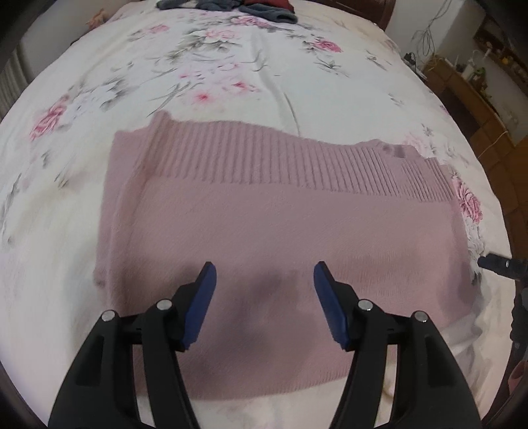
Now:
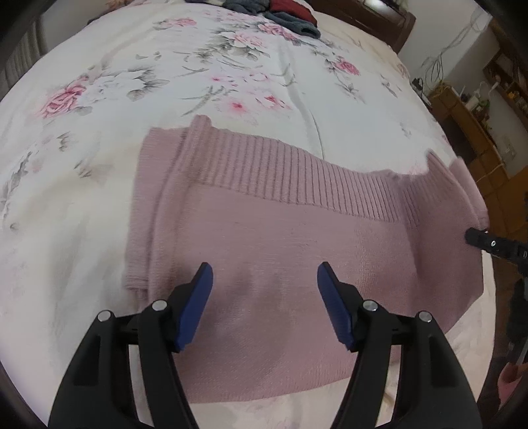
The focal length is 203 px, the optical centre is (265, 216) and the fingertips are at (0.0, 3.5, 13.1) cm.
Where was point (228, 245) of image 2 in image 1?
[182, 234]
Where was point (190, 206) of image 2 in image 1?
[147, 198]
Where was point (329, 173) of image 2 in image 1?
[302, 148]
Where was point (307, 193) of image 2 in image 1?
[272, 171]
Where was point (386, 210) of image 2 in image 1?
[375, 183]
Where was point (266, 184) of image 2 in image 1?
[225, 167]
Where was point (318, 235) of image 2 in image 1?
[289, 215]
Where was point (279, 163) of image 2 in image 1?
[241, 144]
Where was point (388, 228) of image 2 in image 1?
[379, 202]
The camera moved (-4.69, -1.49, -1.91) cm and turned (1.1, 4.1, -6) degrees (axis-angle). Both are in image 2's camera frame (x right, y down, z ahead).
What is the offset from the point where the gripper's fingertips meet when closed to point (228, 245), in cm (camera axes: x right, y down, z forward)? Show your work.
Same point in image 1: (182, 234)
Lens distortion: small
With the camera's turn undone = (182, 234) rotated by (-1.1, -4.1, 6) degrees = (163, 229)
Parallax in x = 163 - 228 = -65 px
Pixels from centre = 163 - 265 = -102 px
Depth = (focal length * move right - pixels from centre * move ahead) / parallax = (203 * (-4.69) - (-102) * (-1.91)) / (-65) = (-952.07 - 194.82) / (-65) = -1146.89 / (-65) = 17.6 cm
Right of the camera = (x - centre x) * depth / focal length = (228 - 265) * 17.6 / 203 = -3.2 cm
Down from the camera = (y - centre y) * depth / focal length = (245 - 216) * 17.6 / 203 = 2.5 cm
Offset = (right, down, depth) - fingertips = (-3.2, 2.5, 17.6) - (0.0, 3.5, 13.1) = (-3.2, -1.0, 4.5) cm
Between the fingers? no
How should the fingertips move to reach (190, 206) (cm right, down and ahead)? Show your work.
Same point in image 1: (147, 198)
Lens distortion: too large to triangulate
Depth ≈ 17.3 cm
Right of the camera ≈ -6.7 cm
Down from the camera ≈ -1.0 cm
Offset = (right, down, depth) - fingertips = (-6.7, -1.0, 17.3) - (0.0, 3.5, 13.1) = (-6.7, -4.5, 4.2) cm
Between the fingers? no
